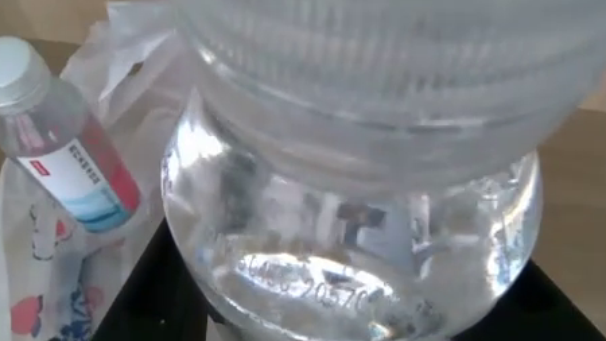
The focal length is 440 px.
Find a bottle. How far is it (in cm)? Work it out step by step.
Pixel: (46, 131)
Edge pixels: (19, 165), (82, 98)
Size in the image = sqrt((82 - 19)^2 + (165 - 98)^2) = 92 px
Real size: about 5.5 cm
Distance from the camera = focal length * real size / size in the image = 440 * 5.5 / 92 = 26.3 cm
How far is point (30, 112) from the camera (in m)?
0.248
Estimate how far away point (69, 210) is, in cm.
31.5
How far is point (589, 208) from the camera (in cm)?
38.8
